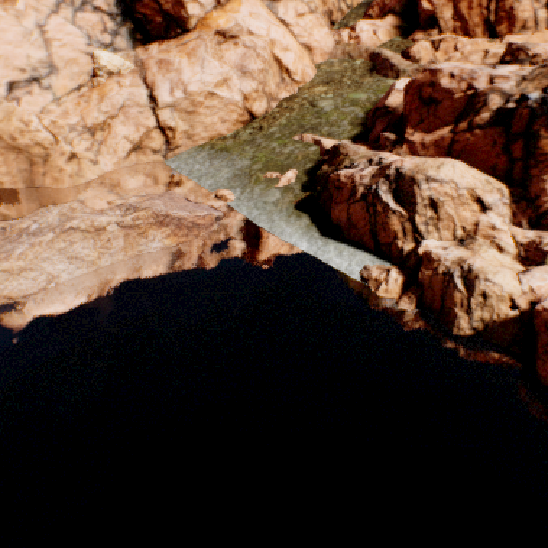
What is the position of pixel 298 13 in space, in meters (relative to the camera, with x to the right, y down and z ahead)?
(2.40, -25.56, 42.06)

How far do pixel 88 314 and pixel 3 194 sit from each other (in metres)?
15.7

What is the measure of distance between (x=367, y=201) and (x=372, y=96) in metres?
16.4

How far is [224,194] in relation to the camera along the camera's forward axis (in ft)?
94.6

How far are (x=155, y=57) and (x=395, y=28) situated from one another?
23939 mm

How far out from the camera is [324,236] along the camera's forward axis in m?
23.9

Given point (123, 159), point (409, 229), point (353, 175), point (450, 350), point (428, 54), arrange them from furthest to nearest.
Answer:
1. point (428, 54)
2. point (123, 159)
3. point (353, 175)
4. point (409, 229)
5. point (450, 350)

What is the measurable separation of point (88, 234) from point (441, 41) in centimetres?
3300

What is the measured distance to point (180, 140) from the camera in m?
34.9

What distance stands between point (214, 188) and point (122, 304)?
1192 centimetres

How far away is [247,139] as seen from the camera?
1320 inches

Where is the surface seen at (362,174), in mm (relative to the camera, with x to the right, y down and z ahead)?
(4532, -5107, 22760)

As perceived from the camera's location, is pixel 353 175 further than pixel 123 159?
No

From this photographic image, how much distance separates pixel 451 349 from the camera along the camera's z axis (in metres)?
17.4

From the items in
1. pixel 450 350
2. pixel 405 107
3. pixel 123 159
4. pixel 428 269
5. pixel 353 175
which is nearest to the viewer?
pixel 450 350

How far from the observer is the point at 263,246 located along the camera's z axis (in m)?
24.1

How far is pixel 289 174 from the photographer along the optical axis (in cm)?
2842

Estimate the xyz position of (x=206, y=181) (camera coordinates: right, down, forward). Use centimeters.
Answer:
(-448, -633, 3100)

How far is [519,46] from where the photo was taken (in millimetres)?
29973

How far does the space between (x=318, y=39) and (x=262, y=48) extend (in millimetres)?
9048

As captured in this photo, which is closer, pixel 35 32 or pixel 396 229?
pixel 396 229

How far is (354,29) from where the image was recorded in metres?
44.2

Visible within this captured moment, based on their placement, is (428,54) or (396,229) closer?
(396,229)
